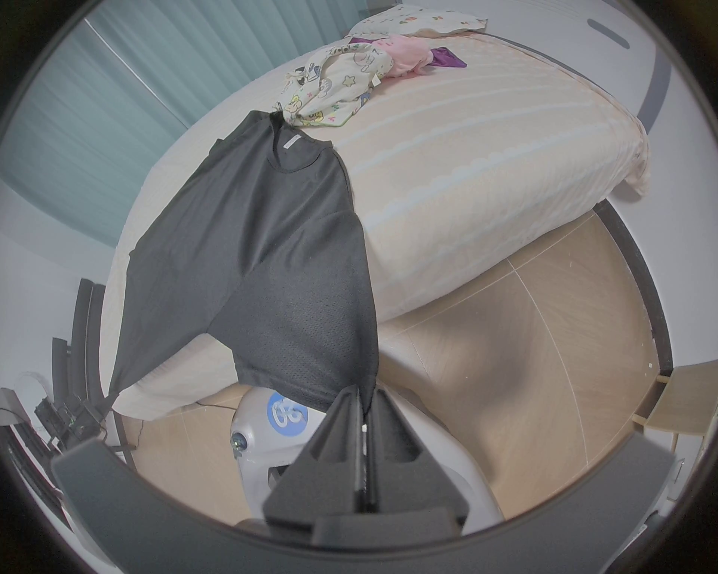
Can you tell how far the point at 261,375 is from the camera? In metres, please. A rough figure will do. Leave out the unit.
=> 0.14
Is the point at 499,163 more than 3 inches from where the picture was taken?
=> yes
